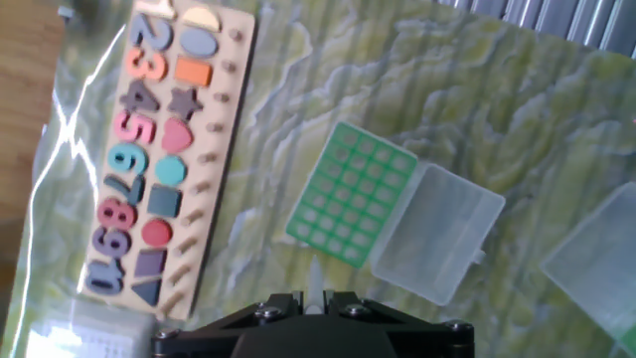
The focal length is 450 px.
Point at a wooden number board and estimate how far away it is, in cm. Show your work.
Location: (189, 38)
Opposite edges: (107, 146), (225, 168)
Span in pixels = sqrt((225 - 107)**2 + (168 - 146)**2) = 120 px
True span ~ 14.6 cm
Distance from the camera = focal length * true span / span in pixels = 450 * 14.6 / 120 = 54.8 cm
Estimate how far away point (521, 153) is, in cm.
54.8
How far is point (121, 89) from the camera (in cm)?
54.6
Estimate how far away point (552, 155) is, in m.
0.55
